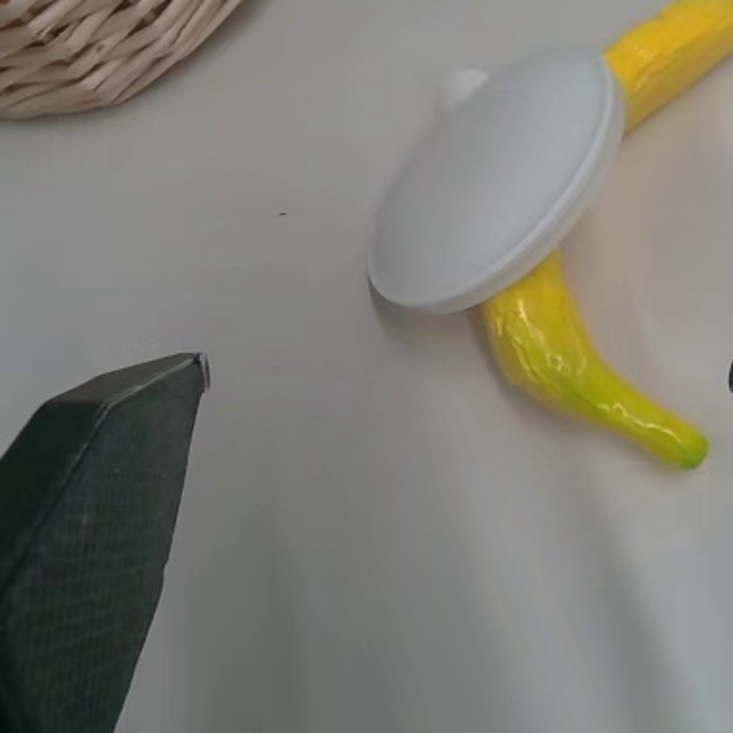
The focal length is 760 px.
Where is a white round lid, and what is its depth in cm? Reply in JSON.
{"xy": [482, 200], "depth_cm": 18.5}
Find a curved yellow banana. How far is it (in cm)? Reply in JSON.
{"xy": [547, 357], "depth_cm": 18.3}
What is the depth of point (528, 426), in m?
0.206
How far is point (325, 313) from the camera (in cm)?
23.3
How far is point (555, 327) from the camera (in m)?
0.184
